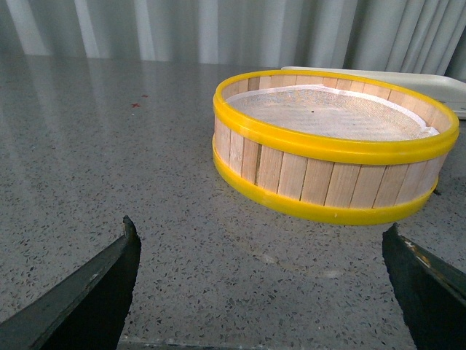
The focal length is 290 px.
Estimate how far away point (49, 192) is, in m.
0.238
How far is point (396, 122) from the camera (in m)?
0.319
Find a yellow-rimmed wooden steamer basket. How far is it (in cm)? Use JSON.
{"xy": [325, 179], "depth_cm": 20.0}
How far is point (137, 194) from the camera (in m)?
0.241
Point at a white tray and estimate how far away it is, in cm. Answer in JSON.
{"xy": [447, 90], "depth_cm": 61.7}
